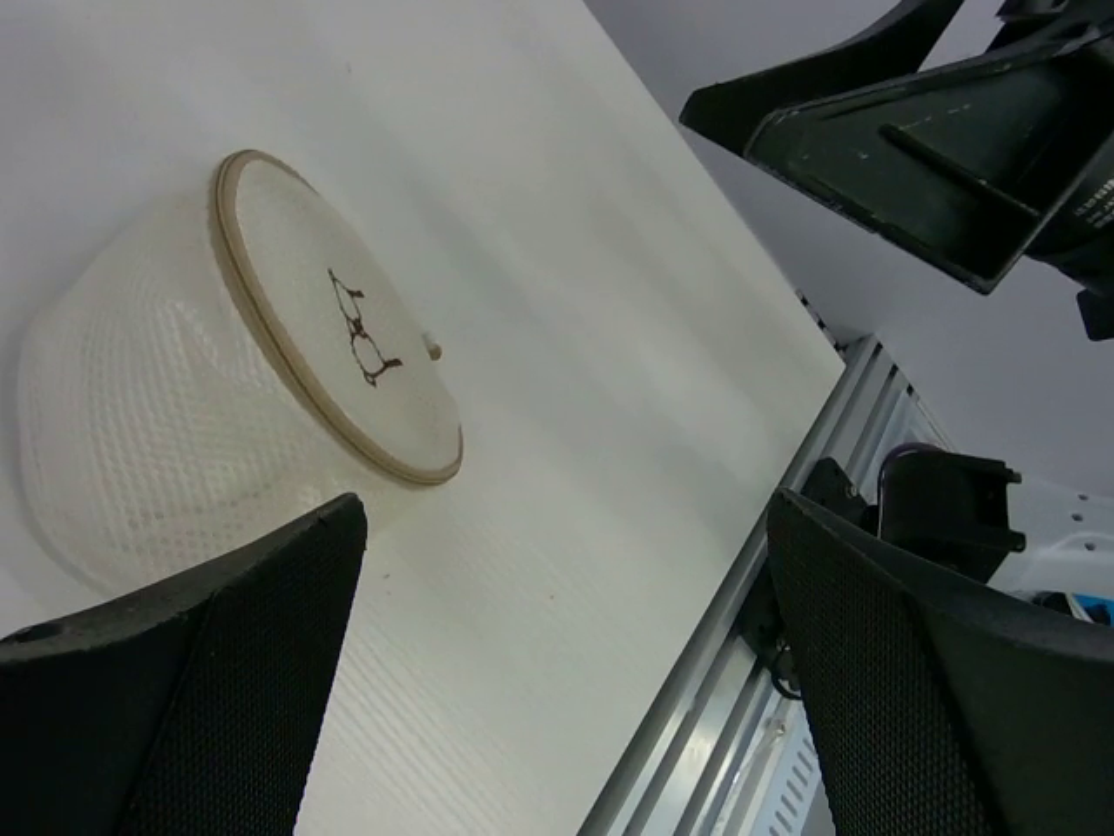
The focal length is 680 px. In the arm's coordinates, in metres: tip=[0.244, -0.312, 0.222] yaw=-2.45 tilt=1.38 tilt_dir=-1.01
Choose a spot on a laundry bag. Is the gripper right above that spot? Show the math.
Laundry bag: pixel (284, 347)
Spot straight below the gripper: (303, 634)
Gap right in the image ~ -0.046 m
Gap up in the image ~ 0.085 m
Image right, in the arm's axes = (cos(yaw), sin(yaw)) = (cos(-2.45), sin(-2.45)) = (-0.770, -0.638)
Image up, in the arm's axes = (-sin(yaw), cos(yaw)) = (0.638, -0.770)
Move = gap right * image right + gap up * image up = -0.046 * (-0.770, -0.638) + 0.085 * (0.638, -0.770) = (0.090, -0.036) m
Target = tip + move = (0.244, -0.312) + (0.090, -0.036) = (0.334, -0.348) m
Length of the move = sqrt(0.090**2 + (-0.036)**2) = 0.097 m
Lined up (within 0.02 m)? 0.097 >= 0.02, so no
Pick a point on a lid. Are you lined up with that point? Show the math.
Lid: pixel (322, 309)
Spot straight below the gripper: (303, 634)
Gap right in the image ~ -0.032 m, ignoring height (the point only appears right of the landing spot because of the viewpoint)
Gap up in the image ~ 0.118 m
Image right, in the arm's axes = (cos(yaw), sin(yaw)) = (cos(-2.45), sin(-2.45)) = (-0.770, -0.638)
Image up, in the arm's axes = (-sin(yaw), cos(yaw)) = (0.638, -0.770)
Move = gap right * image right + gap up * image up = -0.032 * (-0.770, -0.638) + 0.118 * (0.638, -0.770) = (0.100, -0.070) m
Target = tip + move = (0.244, -0.312) + (0.100, -0.070) = (0.344, -0.382) m
Length of the move = sqrt(0.100**2 + (-0.070)**2) = 0.122 m
Lined up (within 0.02 m)? 0.122 >= 0.02, so no
